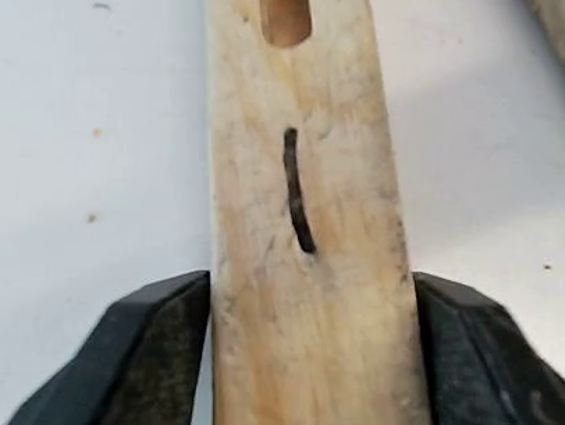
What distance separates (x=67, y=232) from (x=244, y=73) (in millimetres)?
61

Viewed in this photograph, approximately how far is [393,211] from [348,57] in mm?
38

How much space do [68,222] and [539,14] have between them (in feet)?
0.481

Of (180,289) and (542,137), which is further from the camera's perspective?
(542,137)

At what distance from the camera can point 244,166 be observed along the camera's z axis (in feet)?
0.308

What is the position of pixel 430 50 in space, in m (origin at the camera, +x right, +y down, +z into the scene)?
(0.044, -0.047, 0.127)

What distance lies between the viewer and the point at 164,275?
11.0 centimetres

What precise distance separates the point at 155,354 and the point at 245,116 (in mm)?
55

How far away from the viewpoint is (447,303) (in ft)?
0.236

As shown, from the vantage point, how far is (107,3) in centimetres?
13.5

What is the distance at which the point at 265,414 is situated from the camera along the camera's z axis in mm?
77

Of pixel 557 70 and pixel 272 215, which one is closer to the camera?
pixel 272 215

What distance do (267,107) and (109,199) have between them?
0.051 m

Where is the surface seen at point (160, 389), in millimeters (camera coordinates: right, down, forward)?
(-20, 29, 69)

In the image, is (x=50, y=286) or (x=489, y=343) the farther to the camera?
(x=50, y=286)

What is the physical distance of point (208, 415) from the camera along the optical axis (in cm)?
9.3

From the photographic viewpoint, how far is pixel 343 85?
0.320ft

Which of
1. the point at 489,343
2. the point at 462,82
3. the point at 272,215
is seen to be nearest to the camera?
the point at 489,343

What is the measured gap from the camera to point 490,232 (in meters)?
0.108

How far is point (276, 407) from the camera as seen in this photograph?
7.7 centimetres

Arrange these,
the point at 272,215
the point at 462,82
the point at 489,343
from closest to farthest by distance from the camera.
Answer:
1. the point at 489,343
2. the point at 272,215
3. the point at 462,82

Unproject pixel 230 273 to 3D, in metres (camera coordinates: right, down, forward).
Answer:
(-0.011, 0.013, 0.087)
